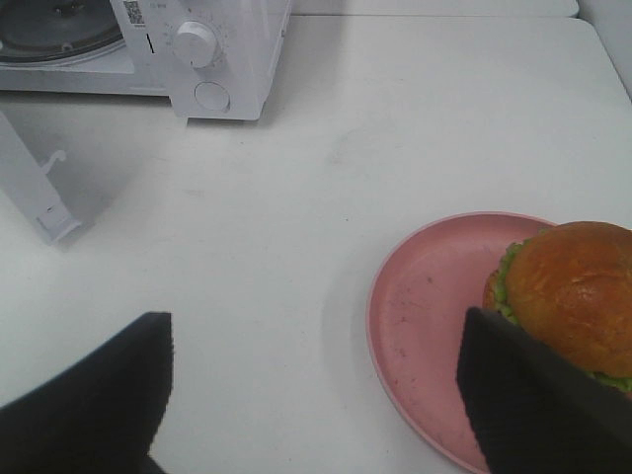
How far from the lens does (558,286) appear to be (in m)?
0.281

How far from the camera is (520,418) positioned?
0.301 feet

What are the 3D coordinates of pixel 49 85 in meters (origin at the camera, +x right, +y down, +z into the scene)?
(-0.290, -0.144, 0.543)

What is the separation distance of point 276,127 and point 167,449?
33.1cm

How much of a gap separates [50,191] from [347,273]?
257 millimetres

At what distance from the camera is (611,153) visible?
0.496 meters

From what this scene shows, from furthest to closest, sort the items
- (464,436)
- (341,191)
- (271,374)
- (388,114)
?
(388,114)
(341,191)
(271,374)
(464,436)

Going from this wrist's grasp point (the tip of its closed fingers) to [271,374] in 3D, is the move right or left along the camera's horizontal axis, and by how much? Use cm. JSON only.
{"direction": "left", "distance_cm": 3.3}

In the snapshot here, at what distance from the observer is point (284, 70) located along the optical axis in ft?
1.985

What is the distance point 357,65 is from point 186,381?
1.377ft

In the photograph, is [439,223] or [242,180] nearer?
[439,223]

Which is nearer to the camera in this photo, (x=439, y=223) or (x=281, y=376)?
(x=281, y=376)

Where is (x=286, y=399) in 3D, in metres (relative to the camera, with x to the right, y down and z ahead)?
(-0.021, 0.128, 0.349)

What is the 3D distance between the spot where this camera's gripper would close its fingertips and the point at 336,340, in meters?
0.265

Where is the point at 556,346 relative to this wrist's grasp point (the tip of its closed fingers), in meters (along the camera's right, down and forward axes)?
(0.134, 0.040, 0.157)

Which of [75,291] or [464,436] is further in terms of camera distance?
[75,291]

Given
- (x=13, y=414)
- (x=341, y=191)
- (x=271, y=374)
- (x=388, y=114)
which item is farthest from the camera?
(x=388, y=114)

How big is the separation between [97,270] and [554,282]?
0.355 m

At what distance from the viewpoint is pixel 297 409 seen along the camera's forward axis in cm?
34.5

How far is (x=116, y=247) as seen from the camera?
442 millimetres

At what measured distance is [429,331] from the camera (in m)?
0.374

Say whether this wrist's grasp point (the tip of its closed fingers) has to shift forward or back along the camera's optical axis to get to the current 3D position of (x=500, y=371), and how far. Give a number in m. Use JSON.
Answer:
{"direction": "back", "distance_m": 0.021}

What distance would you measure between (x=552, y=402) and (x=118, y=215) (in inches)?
17.61

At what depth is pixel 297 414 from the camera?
343mm

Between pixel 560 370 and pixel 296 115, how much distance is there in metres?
0.488

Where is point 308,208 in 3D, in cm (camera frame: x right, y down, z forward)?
(-0.7, -0.8, 46.1)

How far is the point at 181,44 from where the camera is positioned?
1.443ft
